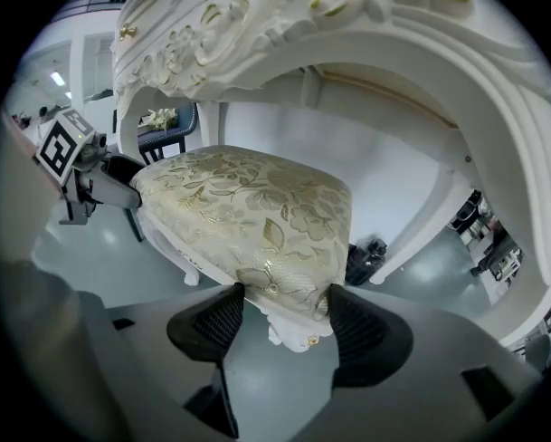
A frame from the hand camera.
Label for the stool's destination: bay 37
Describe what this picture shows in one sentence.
A gripper's black-tipped jaws are at the edge of a stool with a floral padded seat, beneath an ornate white carved table, with another gripper bearing a black-and-white marker at the left.
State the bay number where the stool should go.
Bay 37
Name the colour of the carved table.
White
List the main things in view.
Padded stool, carved table, two grippers, square marker, dark chair, floor
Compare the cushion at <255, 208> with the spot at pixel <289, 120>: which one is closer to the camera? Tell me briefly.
Going with the cushion at <255, 208>.
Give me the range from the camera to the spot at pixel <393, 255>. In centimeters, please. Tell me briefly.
The camera is 38 cm from the spot at pixel <393, 255>.
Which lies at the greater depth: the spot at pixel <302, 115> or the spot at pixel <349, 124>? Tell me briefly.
It would be the spot at pixel <302, 115>.
